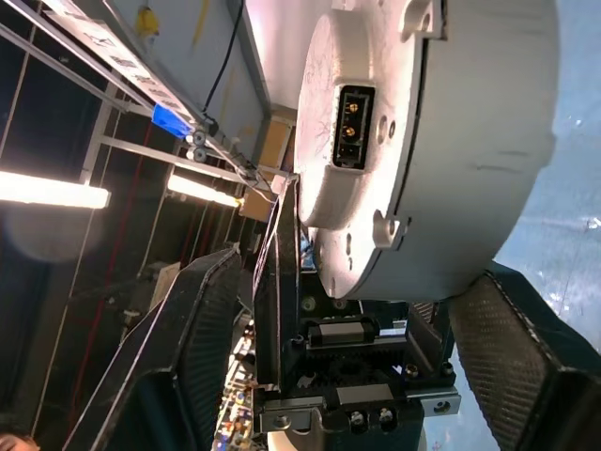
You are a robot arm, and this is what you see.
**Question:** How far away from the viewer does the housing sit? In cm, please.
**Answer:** 6.2

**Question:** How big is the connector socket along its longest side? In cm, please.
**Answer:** 1.6

